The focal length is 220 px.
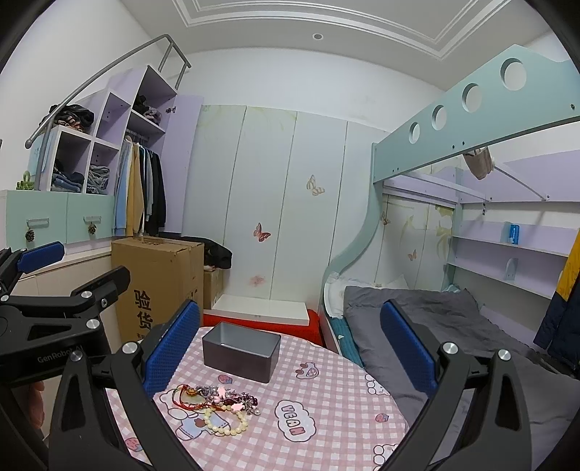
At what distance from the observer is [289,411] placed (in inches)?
11.49

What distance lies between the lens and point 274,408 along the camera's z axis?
0.295 meters

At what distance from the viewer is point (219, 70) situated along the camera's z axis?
1.468 metres

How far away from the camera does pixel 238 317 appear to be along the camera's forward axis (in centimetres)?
131.5

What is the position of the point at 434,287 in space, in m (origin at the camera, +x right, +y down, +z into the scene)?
(1.266, 0.451, 1.622)

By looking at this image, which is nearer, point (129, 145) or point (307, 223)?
point (129, 145)

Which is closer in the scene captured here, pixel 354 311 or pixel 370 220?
pixel 354 311

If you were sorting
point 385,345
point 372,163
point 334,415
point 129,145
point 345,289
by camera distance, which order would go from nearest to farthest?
point 334,415 → point 385,345 → point 129,145 → point 345,289 → point 372,163

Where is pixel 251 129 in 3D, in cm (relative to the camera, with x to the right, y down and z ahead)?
(-28.0, -78.8, 151.7)

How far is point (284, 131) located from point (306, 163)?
0.295 metres

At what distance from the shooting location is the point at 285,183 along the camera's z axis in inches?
61.29

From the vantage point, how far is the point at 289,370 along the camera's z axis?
1.354ft

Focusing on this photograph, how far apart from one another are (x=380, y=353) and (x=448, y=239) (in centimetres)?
135.9

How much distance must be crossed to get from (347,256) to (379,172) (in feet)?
2.095

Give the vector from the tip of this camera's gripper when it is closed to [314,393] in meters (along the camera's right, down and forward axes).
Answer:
(0.047, 0.258, 0.213)

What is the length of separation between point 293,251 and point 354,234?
46.2cm

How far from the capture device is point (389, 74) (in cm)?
150.6

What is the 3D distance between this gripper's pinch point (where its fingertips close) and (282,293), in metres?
1.546

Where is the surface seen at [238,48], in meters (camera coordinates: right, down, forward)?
(-0.454, -1.683, 1.455)

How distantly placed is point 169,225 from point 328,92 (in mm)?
1604

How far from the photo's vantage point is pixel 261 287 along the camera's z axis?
1617mm

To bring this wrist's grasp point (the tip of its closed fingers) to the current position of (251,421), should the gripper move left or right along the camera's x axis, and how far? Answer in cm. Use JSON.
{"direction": "left", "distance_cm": 6.0}

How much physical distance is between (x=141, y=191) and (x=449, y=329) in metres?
1.945

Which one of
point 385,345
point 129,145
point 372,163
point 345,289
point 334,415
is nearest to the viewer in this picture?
point 334,415

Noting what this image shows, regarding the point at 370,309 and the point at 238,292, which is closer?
the point at 370,309

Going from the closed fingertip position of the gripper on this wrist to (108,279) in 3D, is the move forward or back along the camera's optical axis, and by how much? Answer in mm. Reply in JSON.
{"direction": "back", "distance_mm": 25}

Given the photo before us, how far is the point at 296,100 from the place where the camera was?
151.7cm
